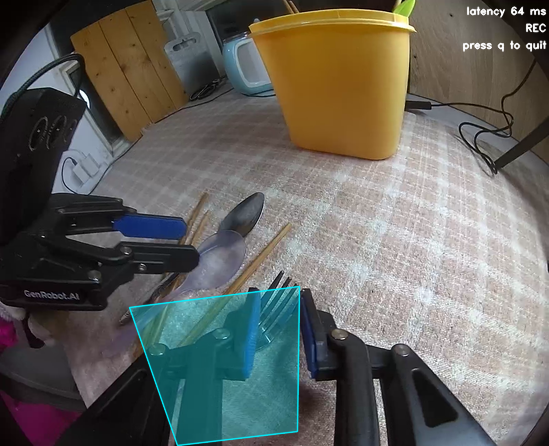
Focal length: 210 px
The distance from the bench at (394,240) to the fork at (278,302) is 3.7 in.
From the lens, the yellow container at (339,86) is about 5.2 in away.
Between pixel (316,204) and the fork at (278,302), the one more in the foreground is the fork at (278,302).
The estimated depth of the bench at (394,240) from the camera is 5.4 in.
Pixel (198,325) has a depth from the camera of 5.3 in.
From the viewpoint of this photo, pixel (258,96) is 14.6 in away.
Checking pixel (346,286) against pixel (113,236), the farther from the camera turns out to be pixel (113,236).
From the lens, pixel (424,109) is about 9.3 in away.
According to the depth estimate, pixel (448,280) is 4.3 in from the camera.
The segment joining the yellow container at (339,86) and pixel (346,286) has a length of 6.1 in.
